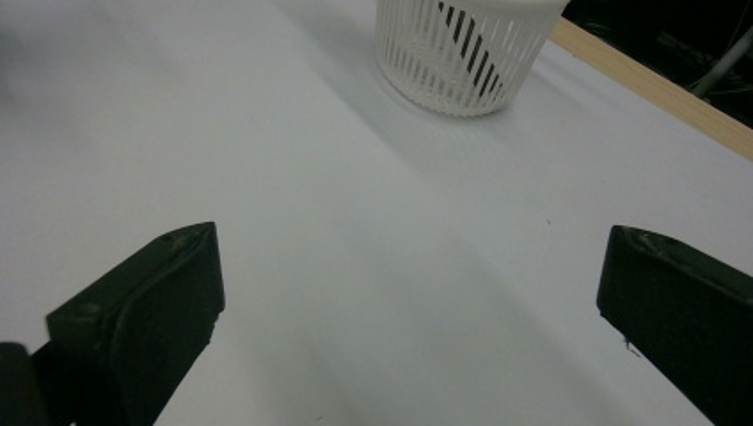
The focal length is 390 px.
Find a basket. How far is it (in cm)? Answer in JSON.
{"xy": [459, 47], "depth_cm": 24.3}
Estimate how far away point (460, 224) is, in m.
0.237
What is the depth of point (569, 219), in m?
0.248
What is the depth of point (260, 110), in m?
0.280
